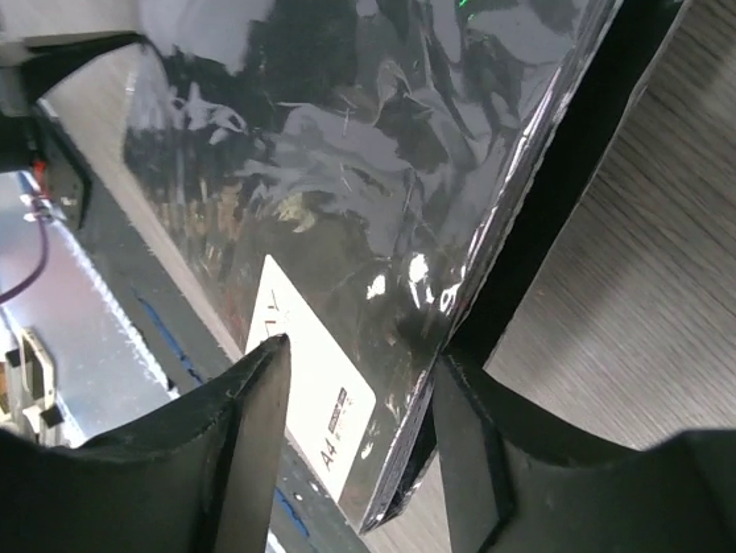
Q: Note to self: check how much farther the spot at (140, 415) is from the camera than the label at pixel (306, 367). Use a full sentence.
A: With the label at pixel (306, 367) set to zero depth, the spot at (140, 415) sits at 36.0 cm.
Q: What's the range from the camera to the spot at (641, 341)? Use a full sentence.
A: The camera sees the spot at (641, 341) at a depth of 18.7 cm.
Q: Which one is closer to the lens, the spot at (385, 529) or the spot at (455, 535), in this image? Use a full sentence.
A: Weighing the spot at (385, 529) against the spot at (455, 535) for camera distance, the nearer is the spot at (455, 535).
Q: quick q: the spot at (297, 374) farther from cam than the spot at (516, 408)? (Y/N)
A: Y
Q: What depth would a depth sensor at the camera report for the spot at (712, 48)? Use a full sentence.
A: Seen from the camera, the spot at (712, 48) lies at a depth of 14.9 cm.
